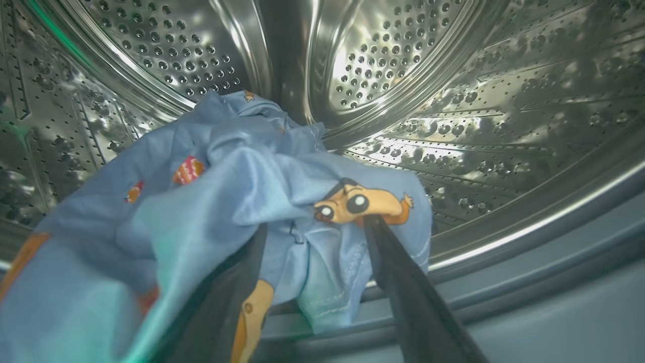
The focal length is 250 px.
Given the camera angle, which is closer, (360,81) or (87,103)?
(87,103)

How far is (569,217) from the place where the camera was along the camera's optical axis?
0.352ft

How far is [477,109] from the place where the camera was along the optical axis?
274 millimetres

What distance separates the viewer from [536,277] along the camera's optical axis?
0.105m

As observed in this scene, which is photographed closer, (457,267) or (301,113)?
(457,267)

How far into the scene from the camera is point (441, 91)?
1.063ft

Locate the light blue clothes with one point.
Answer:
[227, 201]

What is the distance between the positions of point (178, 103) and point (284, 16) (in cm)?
18.8

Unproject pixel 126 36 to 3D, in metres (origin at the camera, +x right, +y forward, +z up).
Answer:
(-0.227, 0.280, 0.160)

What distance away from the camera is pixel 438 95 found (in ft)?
1.065

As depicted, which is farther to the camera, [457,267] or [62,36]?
[62,36]

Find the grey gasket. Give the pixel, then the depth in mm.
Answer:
[554,242], 107 mm

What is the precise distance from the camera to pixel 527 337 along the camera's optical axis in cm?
9.5

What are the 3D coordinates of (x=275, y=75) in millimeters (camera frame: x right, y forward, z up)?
(-59, 328, 129)

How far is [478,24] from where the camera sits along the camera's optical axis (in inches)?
11.21

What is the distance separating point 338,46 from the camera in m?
0.310

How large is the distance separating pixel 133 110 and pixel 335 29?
0.264 m

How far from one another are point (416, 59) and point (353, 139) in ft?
0.458

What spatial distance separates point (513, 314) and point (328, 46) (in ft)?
1.004
